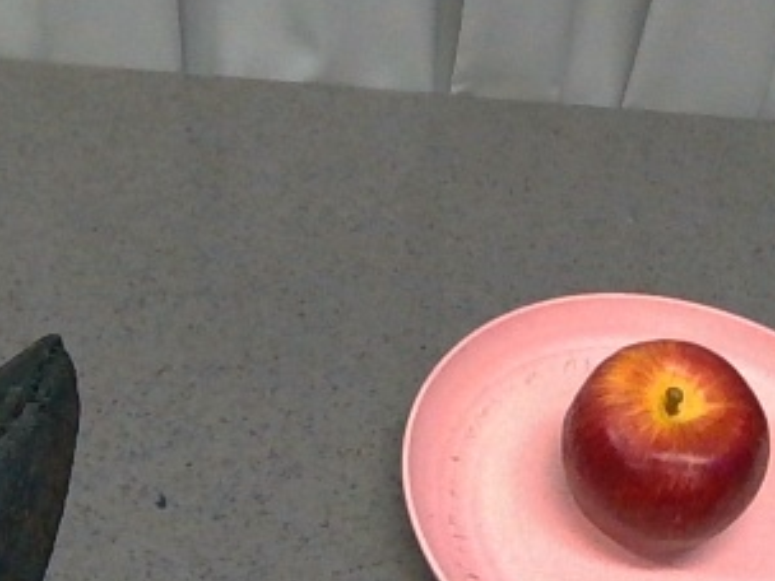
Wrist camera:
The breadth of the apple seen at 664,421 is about 3.2 inches.
